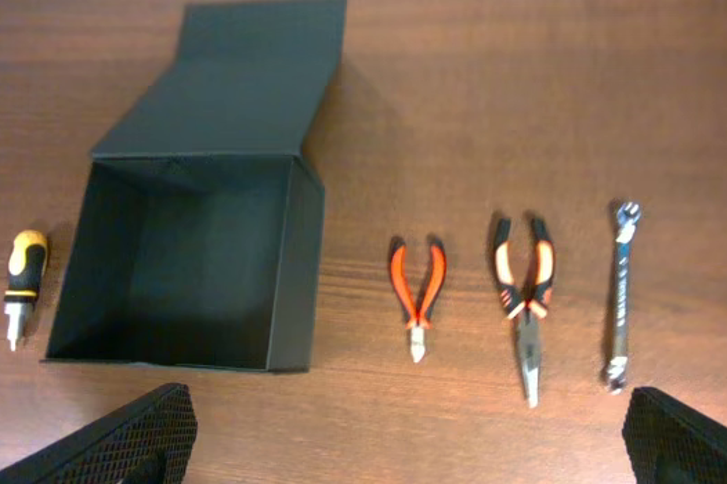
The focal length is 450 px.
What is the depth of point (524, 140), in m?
0.449
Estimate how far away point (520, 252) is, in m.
0.421
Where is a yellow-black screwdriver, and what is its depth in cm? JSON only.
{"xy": [22, 285], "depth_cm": 45.0}
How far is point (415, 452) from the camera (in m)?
0.387
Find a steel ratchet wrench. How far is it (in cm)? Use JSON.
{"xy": [621, 296], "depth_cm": 39.7}
